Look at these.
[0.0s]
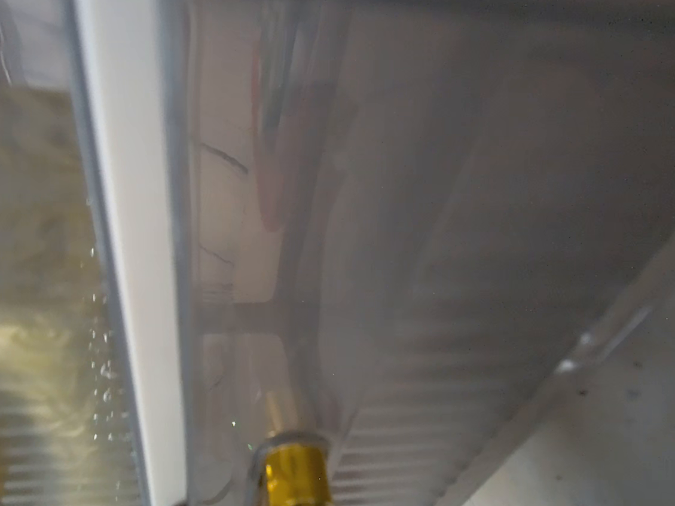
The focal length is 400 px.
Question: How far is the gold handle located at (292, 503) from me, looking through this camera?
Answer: ~7.3 centimeters.

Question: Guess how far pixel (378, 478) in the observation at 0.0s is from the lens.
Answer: ~9.4 centimeters.

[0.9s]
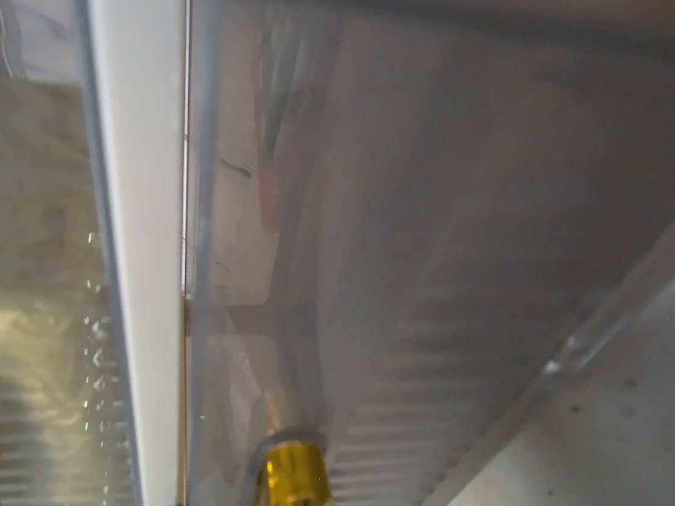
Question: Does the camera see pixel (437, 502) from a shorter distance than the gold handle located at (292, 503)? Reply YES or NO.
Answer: NO.

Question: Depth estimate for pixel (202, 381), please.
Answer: ~7.7 centimeters.

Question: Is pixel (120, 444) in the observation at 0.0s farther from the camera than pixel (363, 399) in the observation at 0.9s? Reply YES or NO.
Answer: NO.

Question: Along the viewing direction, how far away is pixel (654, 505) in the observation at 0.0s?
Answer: ~7.7 centimeters.

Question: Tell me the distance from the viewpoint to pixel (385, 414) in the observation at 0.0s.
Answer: ~8.2 centimeters.

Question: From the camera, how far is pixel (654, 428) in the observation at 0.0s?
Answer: ~7.7 centimeters.

